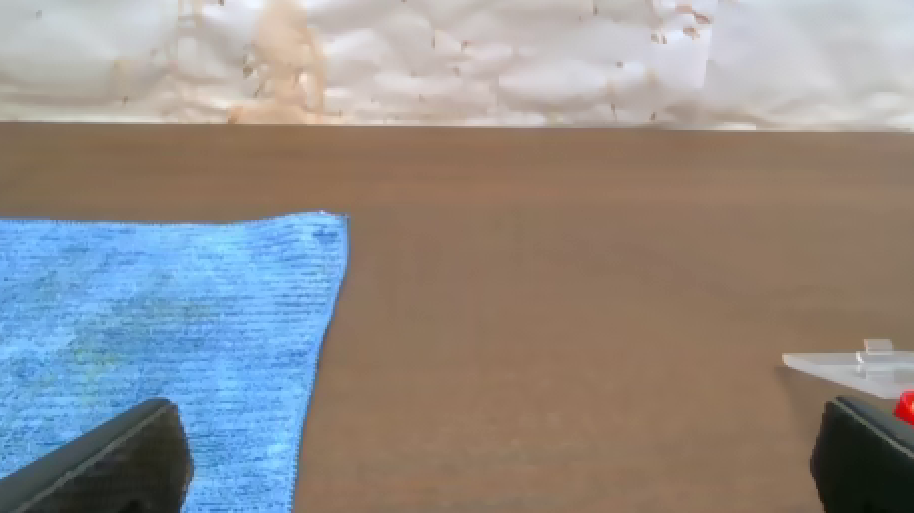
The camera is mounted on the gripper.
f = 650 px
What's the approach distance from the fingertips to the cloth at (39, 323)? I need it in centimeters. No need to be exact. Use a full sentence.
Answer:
Ignoring sideways offset, the cloth at (39, 323) is ahead of the fingertips along the gripper's axis by 19 cm.
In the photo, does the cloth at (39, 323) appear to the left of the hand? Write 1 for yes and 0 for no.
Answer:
1
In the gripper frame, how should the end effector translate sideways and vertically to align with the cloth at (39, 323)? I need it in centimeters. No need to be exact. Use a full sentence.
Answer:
In gripper coordinates, pointing the fingers straight at the cloth at (39, 323) calls for a shift of 25 cm left and 14 cm down.
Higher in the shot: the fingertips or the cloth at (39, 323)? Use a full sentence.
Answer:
The cloth at (39, 323) is higher in the shot.
